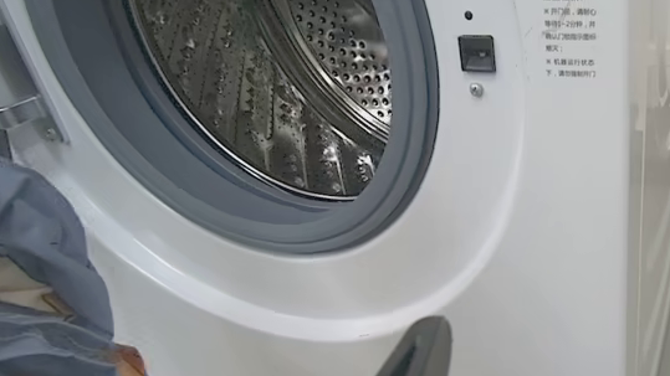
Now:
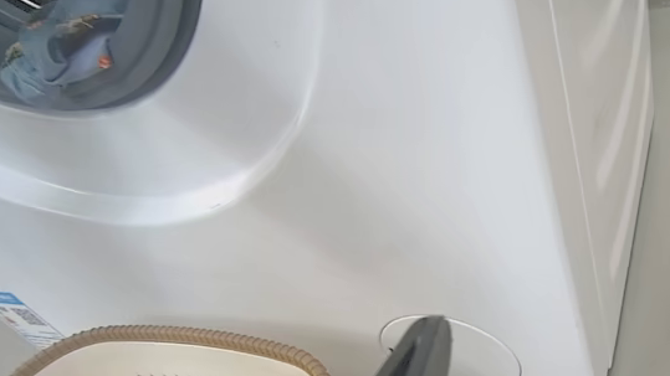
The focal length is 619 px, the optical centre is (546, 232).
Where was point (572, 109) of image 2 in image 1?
[640, 302]
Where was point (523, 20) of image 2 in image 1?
[629, 254]
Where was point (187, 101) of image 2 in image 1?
[368, 257]
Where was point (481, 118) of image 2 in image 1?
[587, 307]
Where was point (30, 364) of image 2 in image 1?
out of view
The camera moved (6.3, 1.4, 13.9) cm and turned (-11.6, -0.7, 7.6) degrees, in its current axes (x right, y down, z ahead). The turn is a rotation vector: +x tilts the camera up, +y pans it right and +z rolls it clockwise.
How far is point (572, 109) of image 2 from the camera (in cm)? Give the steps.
In image 1: (640, 302)
Lens distortion: small
With the camera's turn undone = (640, 302) rotated by (11.6, 0.7, -7.6) degrees = (648, 163)
Disparity in x = 648 - 572 = 76 px
Pixels from centre = 648 - 546 = 102 px
Depth = (focal length * move right - pixels from centre * move ahead) / disparity = (619 * 6.3 - 102 * 13.9) / 76 = (3899.7 - 1417.8) / 76 = 2481.9 / 76 = 32.7 cm
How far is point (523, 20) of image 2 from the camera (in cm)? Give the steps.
In image 1: (629, 254)
Lens distortion: small
With the camera's turn undone = (629, 254) rotated by (11.6, 0.7, -7.6) degrees = (632, 116)
Disparity in x = 632 - 523 = 109 px
Pixels from centre = 632 - 546 = 86 px
Depth = (focal length * move right - pixels from centre * move ahead) / disparity = (619 * 6.3 - 86 * 13.9) / 109 = (3899.7 - 1195.4) / 109 = 2704.3 / 109 = 24.8 cm
